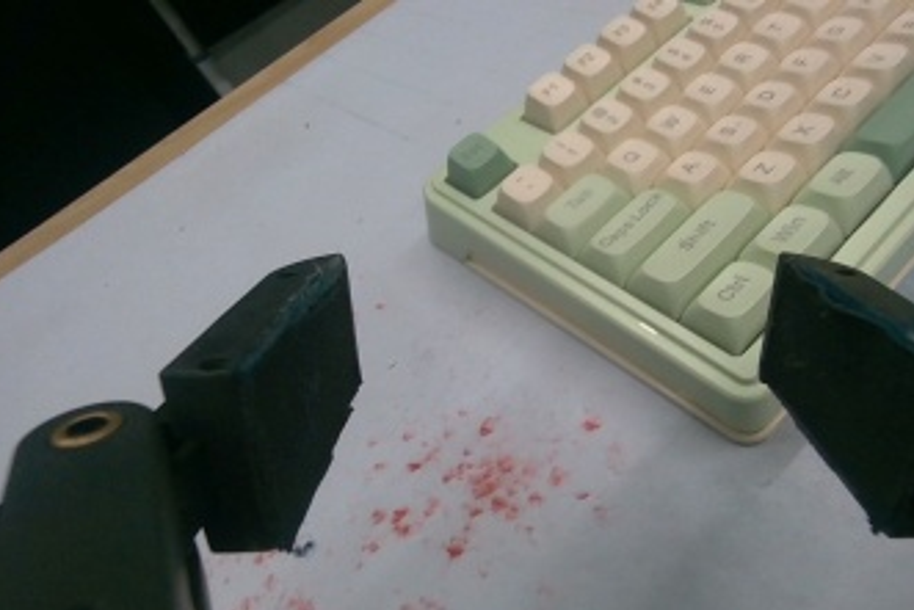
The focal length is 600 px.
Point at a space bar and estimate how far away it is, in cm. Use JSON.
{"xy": [907, 125], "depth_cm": 16.3}
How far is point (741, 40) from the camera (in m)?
0.21
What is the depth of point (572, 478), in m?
0.16
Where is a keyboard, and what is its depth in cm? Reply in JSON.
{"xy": [752, 131], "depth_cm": 17.8}
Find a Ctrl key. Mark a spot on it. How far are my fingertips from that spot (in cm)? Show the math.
Where the fingertips would meet: at (557, 306), depth ≈ 10.8 cm
Ctrl key: at (727, 310), depth ≈ 14.5 cm
Ahead = object depth - fingertip depth = 14.5 - 10.8 = 3.7 cm
Right of the fingertips ≈ 4.3 cm
Down from the fingertips ≈ -0.1 cm
Distance = √(ahead² + right² + down²) = √(3.7² + 4.3² + (-0.1)²) = 5.7 cm
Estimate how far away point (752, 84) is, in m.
0.20
